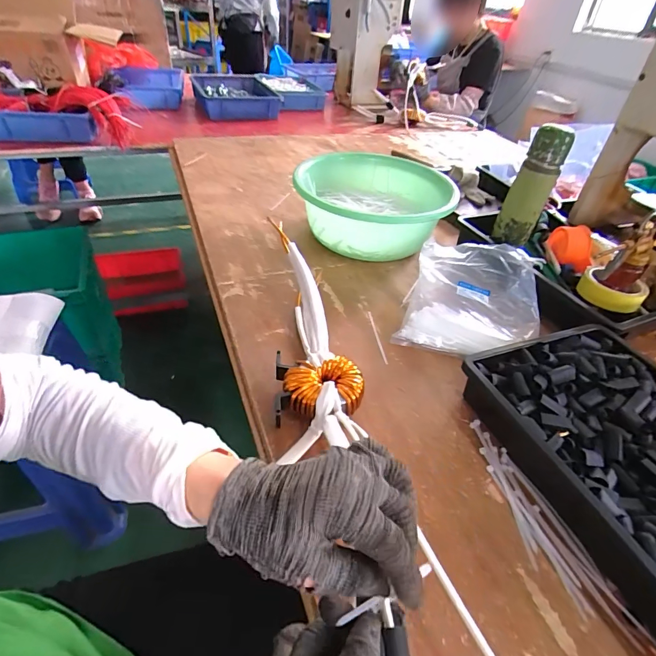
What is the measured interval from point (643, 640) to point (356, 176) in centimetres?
87.6

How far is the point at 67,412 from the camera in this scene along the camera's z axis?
300 millimetres

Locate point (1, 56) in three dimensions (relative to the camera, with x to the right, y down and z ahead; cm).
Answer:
(-103.0, -85.5, 124.3)

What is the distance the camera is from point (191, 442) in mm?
277

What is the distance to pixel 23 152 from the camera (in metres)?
1.11

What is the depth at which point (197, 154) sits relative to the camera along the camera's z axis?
42.96 inches

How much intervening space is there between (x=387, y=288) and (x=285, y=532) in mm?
531

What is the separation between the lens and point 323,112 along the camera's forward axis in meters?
1.63

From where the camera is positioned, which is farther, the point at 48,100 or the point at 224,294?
the point at 48,100

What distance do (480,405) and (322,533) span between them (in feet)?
1.07

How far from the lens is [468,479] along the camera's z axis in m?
0.43

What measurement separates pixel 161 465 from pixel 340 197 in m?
0.71

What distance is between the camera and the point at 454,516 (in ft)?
1.32

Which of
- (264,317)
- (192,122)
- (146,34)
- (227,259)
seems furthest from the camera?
(146,34)

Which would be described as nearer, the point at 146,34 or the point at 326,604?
the point at 326,604

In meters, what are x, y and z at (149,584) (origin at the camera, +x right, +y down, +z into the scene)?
(-0.214, 0.307, 0.473)

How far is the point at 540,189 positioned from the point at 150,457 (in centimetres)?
71.3

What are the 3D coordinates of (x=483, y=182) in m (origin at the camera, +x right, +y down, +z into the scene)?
(0.402, -0.377, 1.020)

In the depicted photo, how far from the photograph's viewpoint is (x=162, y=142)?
1190mm

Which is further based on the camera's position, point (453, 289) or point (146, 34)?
point (146, 34)

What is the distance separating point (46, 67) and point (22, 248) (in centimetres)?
59.1

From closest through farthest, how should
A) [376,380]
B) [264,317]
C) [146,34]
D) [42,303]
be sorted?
[376,380], [264,317], [42,303], [146,34]

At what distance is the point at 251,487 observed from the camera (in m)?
0.24
